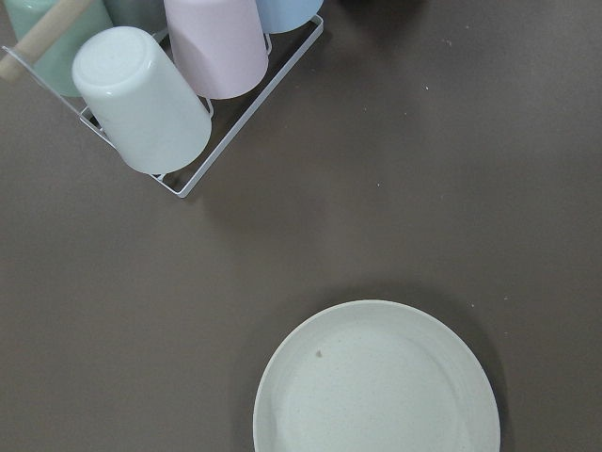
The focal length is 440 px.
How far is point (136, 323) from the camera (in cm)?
40.2
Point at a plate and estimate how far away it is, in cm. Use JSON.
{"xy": [377, 381], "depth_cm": 38.2}
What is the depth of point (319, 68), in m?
0.44
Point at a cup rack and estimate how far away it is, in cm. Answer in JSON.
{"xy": [182, 191], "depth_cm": 41.3}
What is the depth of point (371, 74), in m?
0.44
